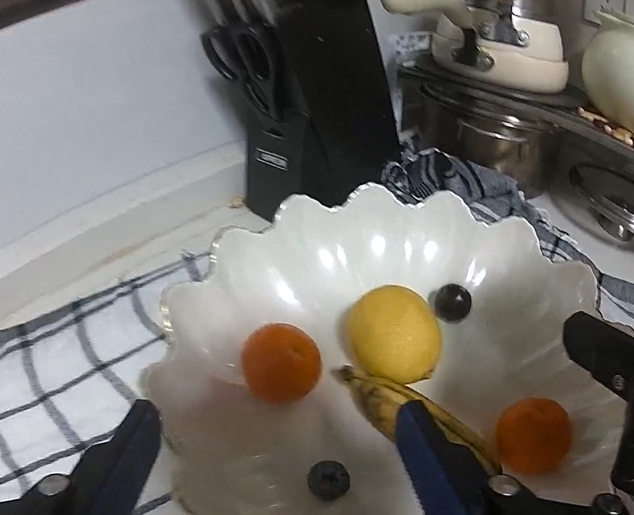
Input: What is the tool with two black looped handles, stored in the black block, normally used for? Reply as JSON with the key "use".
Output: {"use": "cutting"}
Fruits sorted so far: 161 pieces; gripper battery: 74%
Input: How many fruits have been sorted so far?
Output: 161 pieces
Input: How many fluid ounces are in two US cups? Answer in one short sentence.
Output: Two US cups hold 16 US fluid ounces.
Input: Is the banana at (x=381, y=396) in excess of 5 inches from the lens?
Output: yes
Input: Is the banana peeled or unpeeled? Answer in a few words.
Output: It is unpeeled
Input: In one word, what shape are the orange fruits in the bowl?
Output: Round
